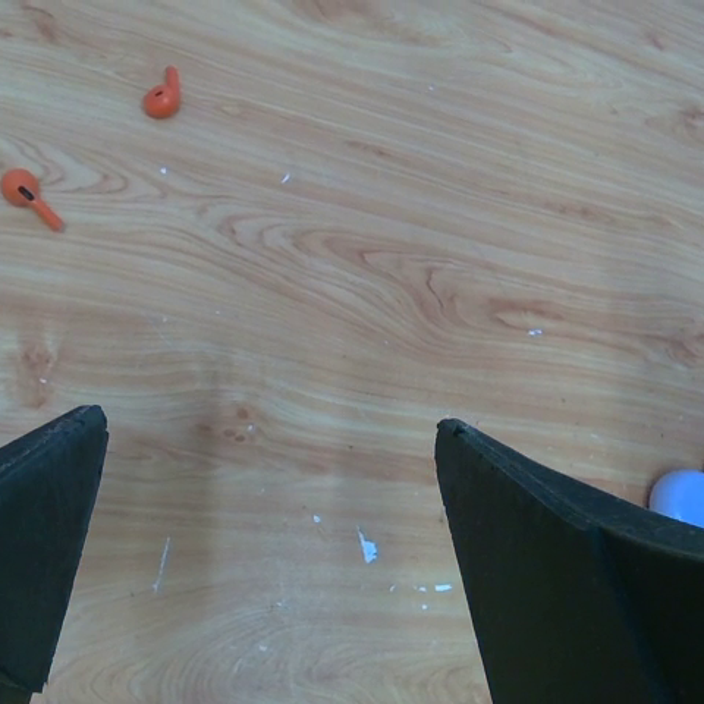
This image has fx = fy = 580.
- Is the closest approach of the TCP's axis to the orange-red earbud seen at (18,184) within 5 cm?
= no
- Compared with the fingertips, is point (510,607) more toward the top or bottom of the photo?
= bottom
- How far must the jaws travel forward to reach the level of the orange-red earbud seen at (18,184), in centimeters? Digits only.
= 13.8
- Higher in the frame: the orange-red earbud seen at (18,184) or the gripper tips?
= the orange-red earbud seen at (18,184)
